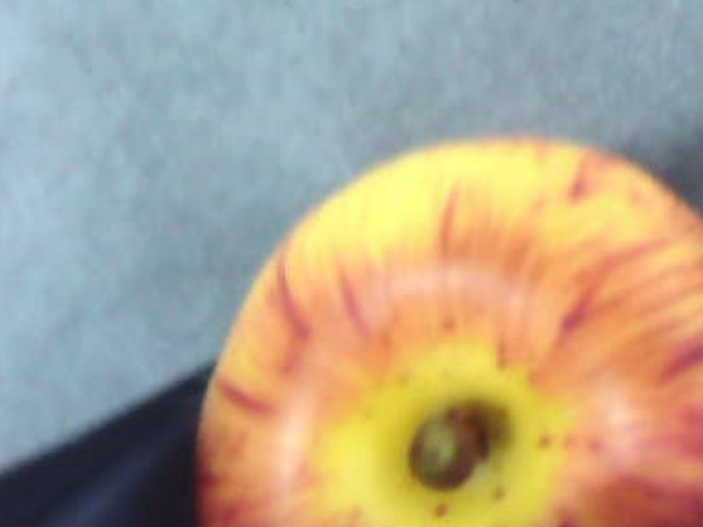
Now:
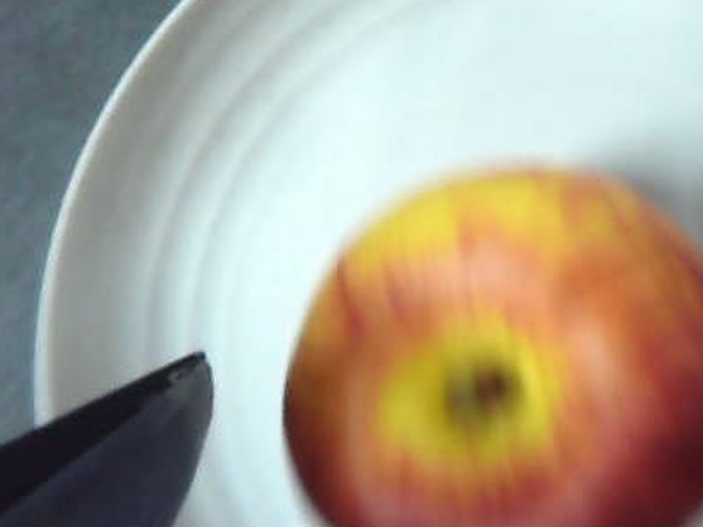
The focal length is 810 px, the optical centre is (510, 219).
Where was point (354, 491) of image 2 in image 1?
moved
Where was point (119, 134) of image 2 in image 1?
out of view
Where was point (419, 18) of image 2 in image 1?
out of view
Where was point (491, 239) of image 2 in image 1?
moved
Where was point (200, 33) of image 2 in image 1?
out of view
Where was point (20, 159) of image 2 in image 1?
out of view
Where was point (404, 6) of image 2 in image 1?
out of view
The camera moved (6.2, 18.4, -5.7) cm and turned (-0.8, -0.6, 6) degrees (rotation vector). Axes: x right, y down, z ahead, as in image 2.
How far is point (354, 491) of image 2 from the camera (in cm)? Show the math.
Match in image 1: it moved, so can't triangulate
Depth: about 10.6 cm
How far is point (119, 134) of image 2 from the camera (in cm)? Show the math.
Match in image 1: out of view, so can't triangulate
Depth: about 16.2 cm
